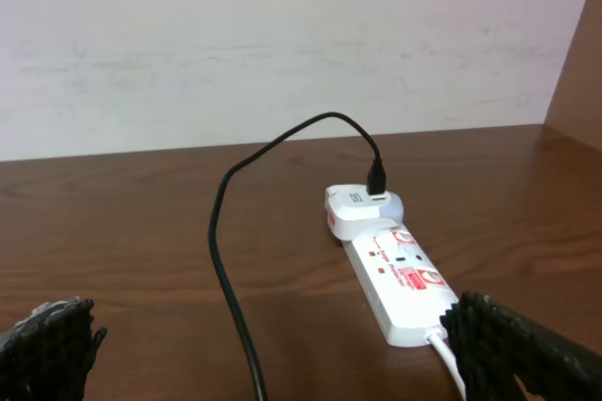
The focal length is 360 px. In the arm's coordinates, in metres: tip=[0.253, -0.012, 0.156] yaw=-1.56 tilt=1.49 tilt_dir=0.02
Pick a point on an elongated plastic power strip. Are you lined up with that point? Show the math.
Elongated plastic power strip: at (399, 280)
Spot straight below the gripper: below the image
Offset right in the image ~ 0.104 m
Offset up in the image ~ 0.162 m
Image right, in the arm's axes = (cos(yaw), sin(yaw)) = (cos(-1.56), sin(-1.56)) = (0.011, -1.000)
Image up, in the arm's axes = (-sin(yaw), cos(yaw)) = (1.000, 0.011)
Move = offset right * image right + offset up * image up = 0.104 * (0.011, -1.000) + 0.162 * (1.000, 0.011) = (0.163, -0.102) m
New position = tip + move = (0.253, -0.012) + (0.163, -0.102) = (0.416, -0.114) m
Length of the move = sqrt(0.163**2 + (-0.102)**2) = 0.192 m
Lined up (within 0.02 m)? 0.192 >= 0.02, so no
